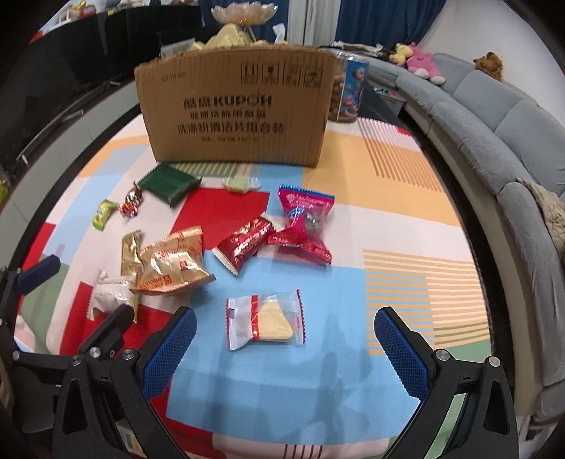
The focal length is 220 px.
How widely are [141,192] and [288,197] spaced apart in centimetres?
19.0

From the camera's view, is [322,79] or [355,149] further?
[355,149]

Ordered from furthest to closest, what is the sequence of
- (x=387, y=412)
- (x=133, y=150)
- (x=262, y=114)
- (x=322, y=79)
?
(x=133, y=150)
(x=262, y=114)
(x=322, y=79)
(x=387, y=412)

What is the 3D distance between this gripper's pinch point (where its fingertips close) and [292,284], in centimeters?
5.5

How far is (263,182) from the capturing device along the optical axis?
0.254 meters

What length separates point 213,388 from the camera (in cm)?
13.0

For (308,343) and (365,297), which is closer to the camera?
(308,343)

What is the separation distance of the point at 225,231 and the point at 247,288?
0.216 ft

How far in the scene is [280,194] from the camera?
0.685 feet

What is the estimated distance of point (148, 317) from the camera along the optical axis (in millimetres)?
155

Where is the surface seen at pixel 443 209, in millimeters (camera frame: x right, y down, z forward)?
(233, -49, 257)

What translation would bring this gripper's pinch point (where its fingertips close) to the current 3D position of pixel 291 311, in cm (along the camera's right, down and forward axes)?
(0.3, 1.5, 3.0)

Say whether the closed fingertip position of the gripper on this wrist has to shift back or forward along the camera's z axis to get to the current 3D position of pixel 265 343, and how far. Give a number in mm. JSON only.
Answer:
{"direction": "forward", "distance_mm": 24}

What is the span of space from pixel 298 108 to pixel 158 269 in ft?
0.671

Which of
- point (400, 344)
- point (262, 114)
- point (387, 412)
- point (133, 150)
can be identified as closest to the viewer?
point (400, 344)

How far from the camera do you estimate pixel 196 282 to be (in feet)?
0.474

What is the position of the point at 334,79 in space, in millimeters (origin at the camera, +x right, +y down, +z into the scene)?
(88, -292, 303)

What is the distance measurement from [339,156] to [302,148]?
83 millimetres

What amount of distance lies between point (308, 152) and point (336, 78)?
0.651 ft

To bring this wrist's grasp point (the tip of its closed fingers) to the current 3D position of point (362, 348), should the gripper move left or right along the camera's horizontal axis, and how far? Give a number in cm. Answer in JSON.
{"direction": "right", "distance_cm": 6.1}

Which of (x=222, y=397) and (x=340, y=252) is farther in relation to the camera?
(x=340, y=252)

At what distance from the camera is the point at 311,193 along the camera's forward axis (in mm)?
210

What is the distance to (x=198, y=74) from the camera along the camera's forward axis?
162mm

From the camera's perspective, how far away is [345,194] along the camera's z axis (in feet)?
0.826

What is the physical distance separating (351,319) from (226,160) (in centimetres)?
24.0

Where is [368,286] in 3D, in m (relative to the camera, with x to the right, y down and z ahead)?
(0.075, 0.040, 0.185)

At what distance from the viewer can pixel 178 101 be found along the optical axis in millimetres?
187
